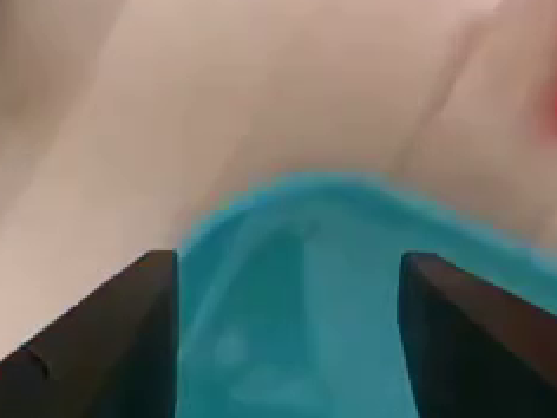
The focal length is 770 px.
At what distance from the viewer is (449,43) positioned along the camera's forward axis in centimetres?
21.7

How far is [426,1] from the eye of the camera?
214 millimetres

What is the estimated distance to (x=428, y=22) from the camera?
215 mm

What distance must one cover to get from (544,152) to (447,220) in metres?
0.034

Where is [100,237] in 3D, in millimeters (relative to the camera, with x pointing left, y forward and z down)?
(55, 233, 8)

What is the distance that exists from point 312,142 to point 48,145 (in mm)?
79

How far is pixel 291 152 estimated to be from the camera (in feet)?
0.739

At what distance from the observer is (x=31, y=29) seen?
0.712 feet

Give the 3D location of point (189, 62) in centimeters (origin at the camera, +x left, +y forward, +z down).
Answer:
(2.6, 21.9, -4.3)

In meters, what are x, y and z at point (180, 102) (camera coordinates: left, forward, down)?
(0.029, 0.222, -0.031)

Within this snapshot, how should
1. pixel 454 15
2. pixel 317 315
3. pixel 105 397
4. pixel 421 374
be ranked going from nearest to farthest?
pixel 105 397, pixel 421 374, pixel 454 15, pixel 317 315

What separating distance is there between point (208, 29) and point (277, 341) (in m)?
0.096

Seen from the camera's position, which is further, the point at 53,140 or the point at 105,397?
the point at 53,140

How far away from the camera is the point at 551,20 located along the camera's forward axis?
215mm

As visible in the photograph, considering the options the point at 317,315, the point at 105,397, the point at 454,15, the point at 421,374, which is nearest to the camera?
the point at 105,397

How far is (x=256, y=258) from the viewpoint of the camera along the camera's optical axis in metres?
0.232

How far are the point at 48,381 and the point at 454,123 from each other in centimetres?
17.5

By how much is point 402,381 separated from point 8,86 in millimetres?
149

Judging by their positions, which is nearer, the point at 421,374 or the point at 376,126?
the point at 421,374

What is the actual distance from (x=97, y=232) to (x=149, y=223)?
0.054 feet

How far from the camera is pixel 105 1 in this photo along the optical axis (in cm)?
21.5

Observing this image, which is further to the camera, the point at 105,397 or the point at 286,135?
the point at 286,135

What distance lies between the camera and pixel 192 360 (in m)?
0.239
